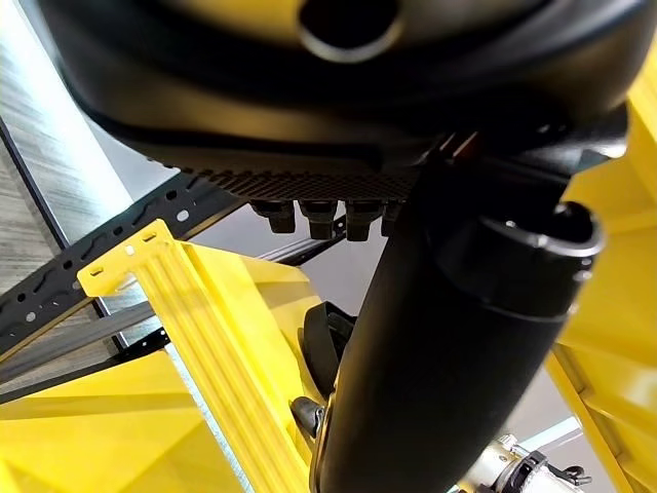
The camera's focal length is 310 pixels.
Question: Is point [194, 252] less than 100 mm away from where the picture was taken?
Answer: No.

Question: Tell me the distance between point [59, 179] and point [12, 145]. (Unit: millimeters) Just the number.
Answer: 121

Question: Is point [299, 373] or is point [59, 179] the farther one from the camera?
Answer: point [59, 179]

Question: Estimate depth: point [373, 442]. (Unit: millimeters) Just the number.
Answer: 67

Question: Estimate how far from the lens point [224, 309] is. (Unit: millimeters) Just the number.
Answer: 249

